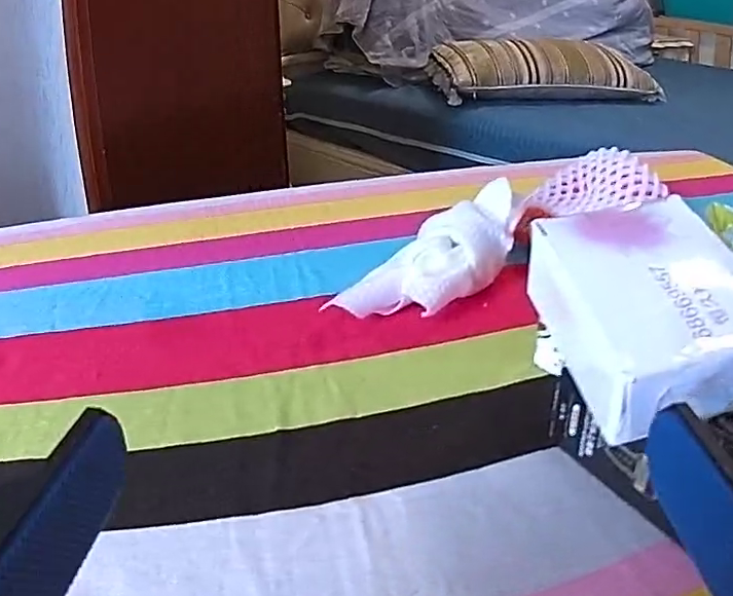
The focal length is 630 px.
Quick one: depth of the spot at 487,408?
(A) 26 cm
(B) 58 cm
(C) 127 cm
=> (A)
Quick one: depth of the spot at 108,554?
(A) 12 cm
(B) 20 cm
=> (B)
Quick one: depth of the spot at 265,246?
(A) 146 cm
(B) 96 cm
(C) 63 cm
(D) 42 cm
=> (D)
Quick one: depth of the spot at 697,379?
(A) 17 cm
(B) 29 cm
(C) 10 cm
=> (A)
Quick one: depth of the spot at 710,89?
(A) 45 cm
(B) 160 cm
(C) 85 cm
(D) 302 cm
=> (B)
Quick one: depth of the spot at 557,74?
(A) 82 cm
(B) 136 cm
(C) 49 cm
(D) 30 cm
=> (B)
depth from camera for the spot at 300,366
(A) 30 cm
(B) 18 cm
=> (A)
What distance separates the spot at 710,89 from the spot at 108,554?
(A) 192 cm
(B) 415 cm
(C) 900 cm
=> (A)
